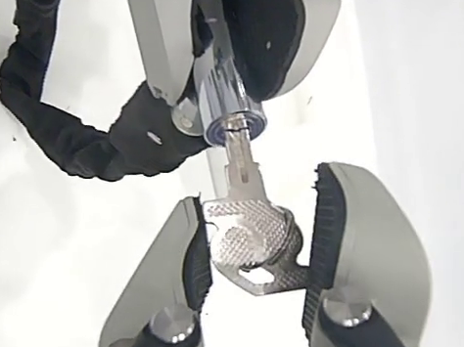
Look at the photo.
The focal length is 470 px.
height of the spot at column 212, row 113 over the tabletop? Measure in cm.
~27.6 cm
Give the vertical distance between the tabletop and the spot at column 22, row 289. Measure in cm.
~0.0 cm
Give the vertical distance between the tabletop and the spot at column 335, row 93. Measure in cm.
~3.8 cm
